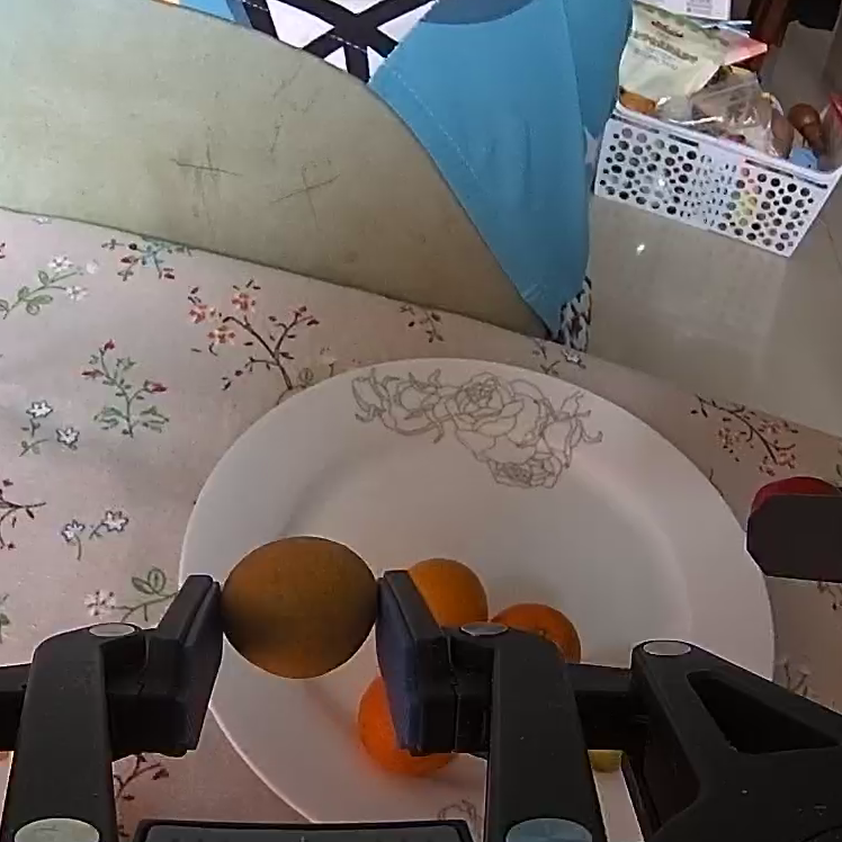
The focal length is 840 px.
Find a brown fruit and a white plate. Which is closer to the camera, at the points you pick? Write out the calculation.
Brown fruit: at (301, 601), depth: about 13.8 cm
White plate: at (531, 480), depth: about 30.9 cm
Comparison: 13.8 < 30.9
Answer: brown fruit
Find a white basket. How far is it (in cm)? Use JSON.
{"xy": [663, 170], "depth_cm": 112.9}
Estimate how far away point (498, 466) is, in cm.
31.3
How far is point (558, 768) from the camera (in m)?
0.07
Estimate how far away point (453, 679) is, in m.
0.10
